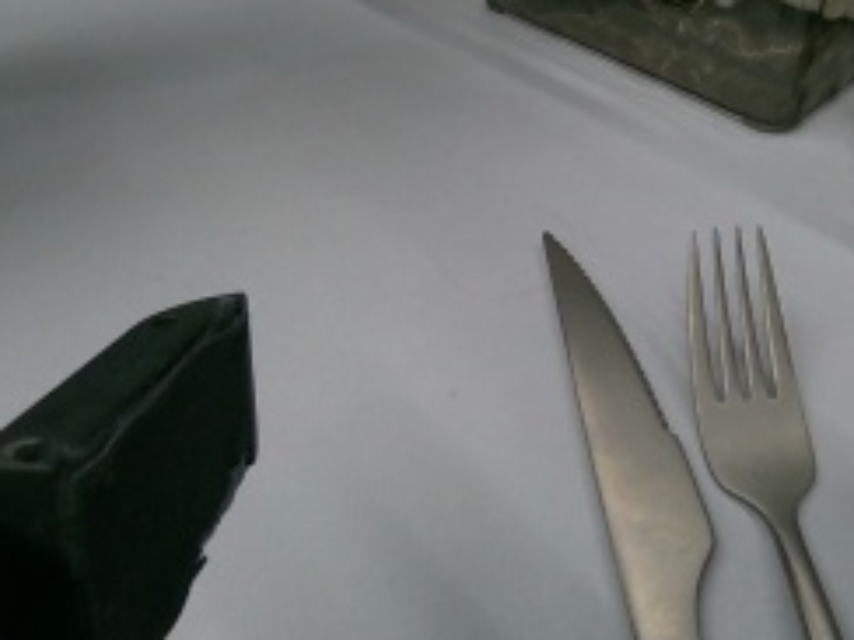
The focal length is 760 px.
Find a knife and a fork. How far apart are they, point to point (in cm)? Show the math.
Knife: pixel (645, 484), depth ≈ 16.2 cm
Fork: pixel (750, 410), depth ≈ 17.1 cm
Offset in the image plane ≈ 2.9 cm
Depth offset = 17.1 - 16.2 = 0.9 cm
Total distance = √(offset in the image plane² + depth offset²) = √(2.9² + 0.9²) = 3.0 cm
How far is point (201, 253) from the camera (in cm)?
23.1
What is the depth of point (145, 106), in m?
0.295
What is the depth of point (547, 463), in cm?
17.0
